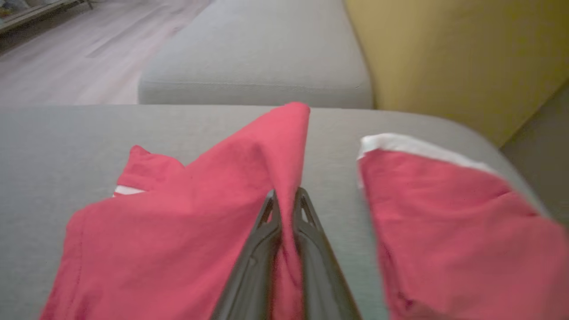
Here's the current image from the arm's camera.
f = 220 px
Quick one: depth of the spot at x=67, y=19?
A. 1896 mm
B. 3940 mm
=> A.
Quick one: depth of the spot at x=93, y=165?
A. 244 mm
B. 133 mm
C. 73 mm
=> A.
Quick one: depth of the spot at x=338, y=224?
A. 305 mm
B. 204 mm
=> B.
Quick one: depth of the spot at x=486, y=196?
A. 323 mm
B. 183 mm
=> B.
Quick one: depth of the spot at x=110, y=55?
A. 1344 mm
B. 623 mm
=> A.
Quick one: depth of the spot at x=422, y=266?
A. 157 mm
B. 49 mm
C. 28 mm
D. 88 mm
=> A.
